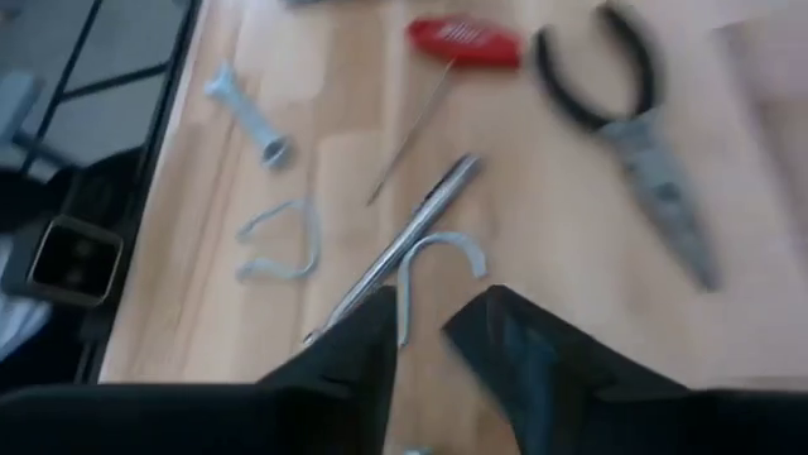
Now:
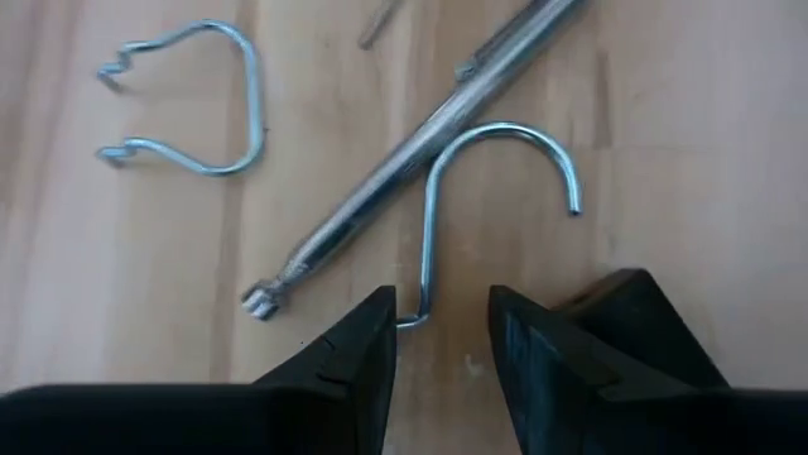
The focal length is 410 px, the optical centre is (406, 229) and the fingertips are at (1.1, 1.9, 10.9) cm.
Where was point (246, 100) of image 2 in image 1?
[308, 237]
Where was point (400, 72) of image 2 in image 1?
[387, 213]
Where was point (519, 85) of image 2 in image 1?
[447, 212]
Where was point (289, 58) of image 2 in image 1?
[330, 213]
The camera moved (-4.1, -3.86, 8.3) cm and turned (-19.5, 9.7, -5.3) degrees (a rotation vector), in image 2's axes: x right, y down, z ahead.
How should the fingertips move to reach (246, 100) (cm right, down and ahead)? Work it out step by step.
Same point in image 1: (308, 237)
Lens distortion: small
Corrected for the turn = (308, 237) rotated by (19.5, -9.7, 5.3) degrees = (228, 75)
Shift in y = 75 - 100 = -25 px
Pixels from centre = 75 - 229 = -154 px
Depth = (focal length × move down - pixels from centre × move ahead) / shift = (410 × (-3.86) - (-154) × 8.3) / (-25) = (-1582.6 - (-1278.2)) / (-25) = -304.4 / (-25) = 12.2 cm
Right of the camera = (x - centre x) × depth / focal length = (246 - 406) × 12.2 / 410 = -4.8 cm
Down from the camera = (y - centre y) × depth / focal length = (100 - 229) × 12.2 / 410 = -3.8 cm
From the fingertips = (right, down, depth) - fingertips = (-4.8, -3.8, 12.2) - (1.1, 1.9, 10.9) = (-5.9, -5.7, 1.3) cm
Between the fingers? no
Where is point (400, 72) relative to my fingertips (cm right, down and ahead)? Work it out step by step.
Same point in image 1: (387, 213)
Lens distortion: small
Corrected for the turn = (387, 213) rotated by (19.5, -9.7, 5.3) degrees = (320, 58)
Shift in x = 320 - 400 = -80 px
Pixels from centre = 320 - 406 = -86 px
Depth = (focal length × move right - pixels from centre × move ahead) / shift = (410 × (-4.1) - (-86) × 8.3) / (-80) = (-1681 - (-713.8)) / (-80) = -967.2 / (-80) = 12.1 cm
Right of the camera = (x - centre x) × depth / focal length = (400 - 406) × 12.1 / 410 = -0.2 cm
Down from the camera = (y - centre y) × depth / focal length = (72 - 229) × 12.1 / 410 = -4.6 cm
From the fingertips = (right, down, depth) - fingertips = (-0.2, -4.6, 12.1) - (1.1, 1.9, 10.9) = (-1.3, -6.5, 1.2) cm
Between the fingers? no
